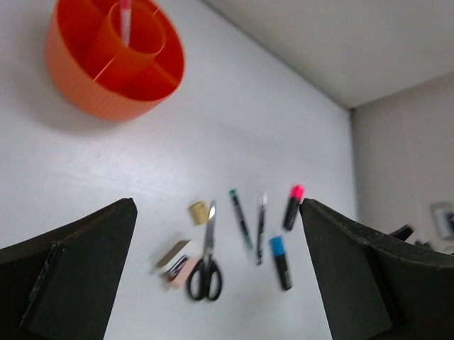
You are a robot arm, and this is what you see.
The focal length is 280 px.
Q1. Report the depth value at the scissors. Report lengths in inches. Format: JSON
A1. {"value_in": 17.0}

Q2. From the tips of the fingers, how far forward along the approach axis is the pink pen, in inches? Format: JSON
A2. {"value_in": 9.2}

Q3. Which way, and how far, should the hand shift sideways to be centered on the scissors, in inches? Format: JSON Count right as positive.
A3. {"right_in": -1.1}

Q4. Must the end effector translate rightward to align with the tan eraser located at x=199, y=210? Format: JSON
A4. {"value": false}

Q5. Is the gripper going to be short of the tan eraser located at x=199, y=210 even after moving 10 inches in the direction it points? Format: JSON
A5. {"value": false}

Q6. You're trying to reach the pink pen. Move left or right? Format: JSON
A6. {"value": "left"}

